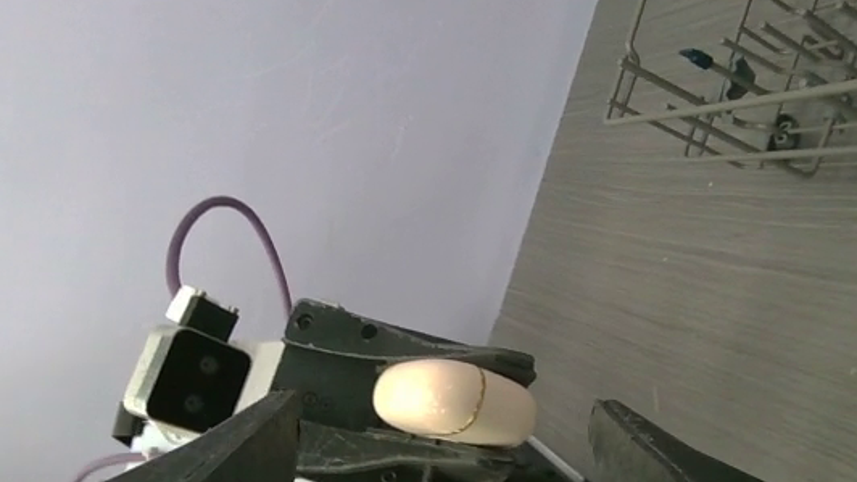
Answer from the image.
Please work out how wide the case at <451, 403> is. No need to be exact. Answer: About 1 inch
From the image, estimate how long the case at <451, 403> really is. No need to be exact. Answer: About 2 inches
